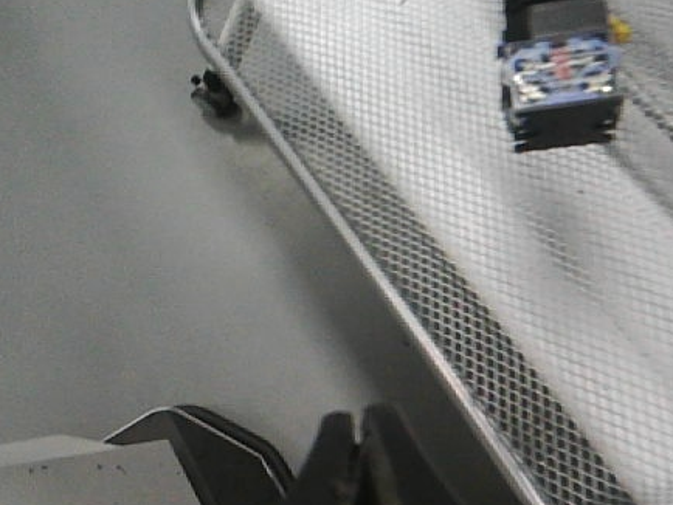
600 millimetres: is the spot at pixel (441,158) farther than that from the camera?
no
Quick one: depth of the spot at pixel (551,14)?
24.4 centimetres or so.
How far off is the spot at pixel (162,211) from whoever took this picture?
That's 128.4 centimetres.
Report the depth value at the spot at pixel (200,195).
128.4 centimetres.
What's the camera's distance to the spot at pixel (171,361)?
About 117.7 centimetres.
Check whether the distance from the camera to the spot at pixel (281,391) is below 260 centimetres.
yes
